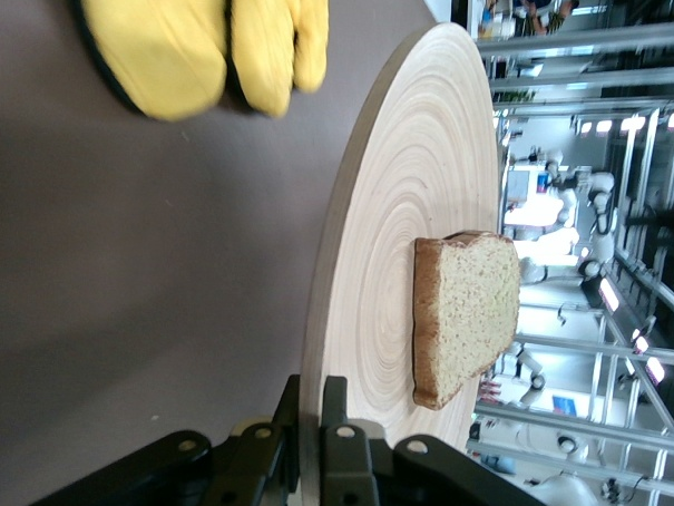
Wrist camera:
Prompt: Is it the point at [294, 18] or the point at [341, 45] that's farther from the camera?
Response: point at [341, 45]

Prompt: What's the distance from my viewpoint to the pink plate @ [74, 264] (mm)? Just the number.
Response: pink plate not visible

Prompt: Give a pixel on the bread, and its distance along the optical axis in mm.
Response: [468, 315], 298 mm

